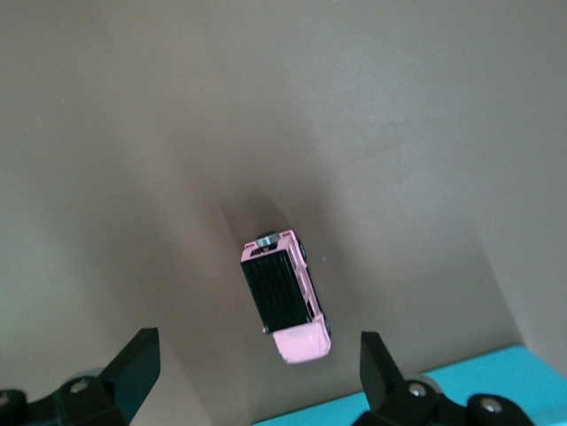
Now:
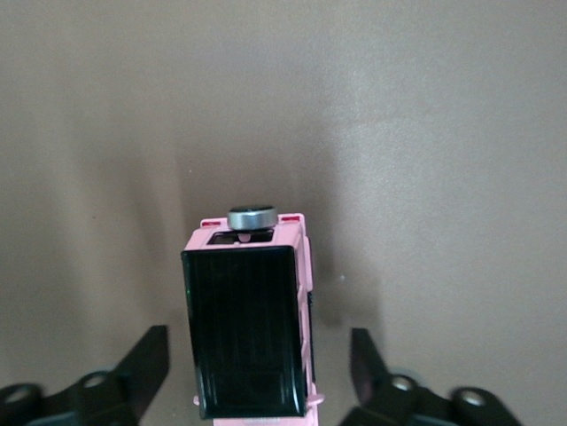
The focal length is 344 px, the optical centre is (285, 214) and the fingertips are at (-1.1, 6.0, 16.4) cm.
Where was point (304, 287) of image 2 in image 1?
[299, 265]
